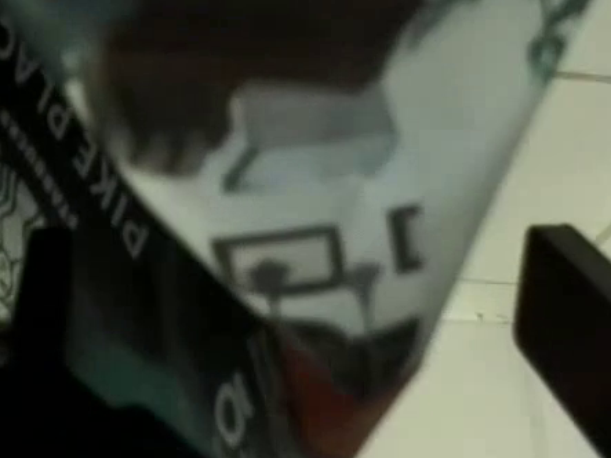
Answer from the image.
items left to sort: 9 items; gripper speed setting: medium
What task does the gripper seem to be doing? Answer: Picking up or moving packaged items
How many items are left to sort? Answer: There are 9 items left to sort.
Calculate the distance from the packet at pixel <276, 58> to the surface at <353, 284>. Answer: 2.3 centimeters
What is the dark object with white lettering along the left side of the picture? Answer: A Starbucks Pike Place package
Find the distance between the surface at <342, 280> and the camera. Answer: 9.4 centimeters
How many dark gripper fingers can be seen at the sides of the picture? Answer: There are two dark gripper fingers.
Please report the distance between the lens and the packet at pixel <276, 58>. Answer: 8.3 centimeters
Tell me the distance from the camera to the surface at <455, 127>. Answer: 9.2 centimeters
